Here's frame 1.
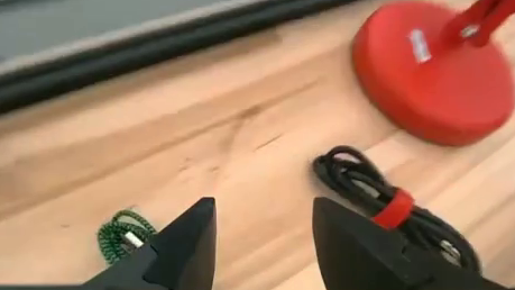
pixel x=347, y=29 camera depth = 35.8 cm.
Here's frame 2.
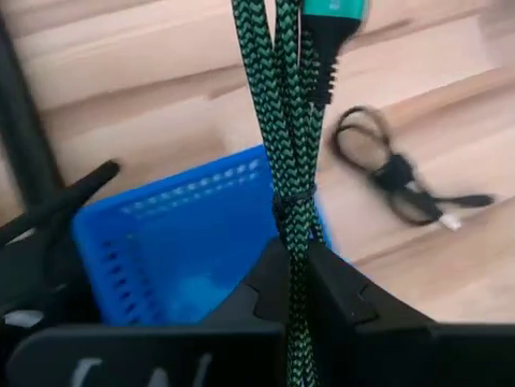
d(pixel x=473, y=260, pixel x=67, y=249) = 26.9 cm.
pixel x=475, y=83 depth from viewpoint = 25.1 cm.
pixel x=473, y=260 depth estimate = 24.7 cm.
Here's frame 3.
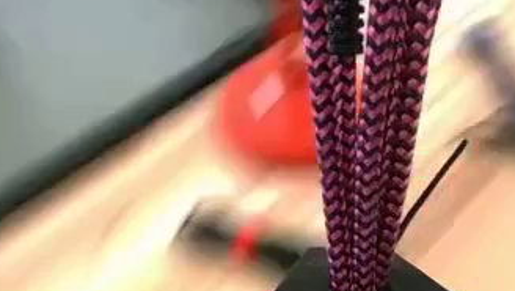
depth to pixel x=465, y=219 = 37.6 cm.
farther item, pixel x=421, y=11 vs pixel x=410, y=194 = Pixel x=410, y=194.
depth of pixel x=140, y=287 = 37.5 cm.
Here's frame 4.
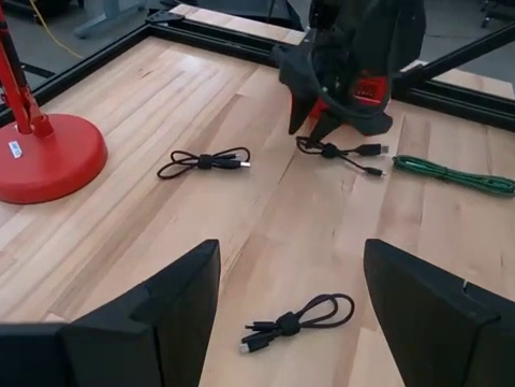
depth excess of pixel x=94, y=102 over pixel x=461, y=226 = 12.7 cm.
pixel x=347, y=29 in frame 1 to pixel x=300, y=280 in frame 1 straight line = 24.2 cm.
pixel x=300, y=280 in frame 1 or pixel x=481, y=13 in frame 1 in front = Pixel x=300, y=280 in frame 1.
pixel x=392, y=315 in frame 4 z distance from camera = 8.8 cm.
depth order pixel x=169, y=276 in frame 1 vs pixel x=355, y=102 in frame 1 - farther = Pixel x=355, y=102 in frame 1.
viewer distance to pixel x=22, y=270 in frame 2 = 19.5 cm.
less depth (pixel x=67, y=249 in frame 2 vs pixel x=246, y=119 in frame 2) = Pixel x=67, y=249 in frame 2.
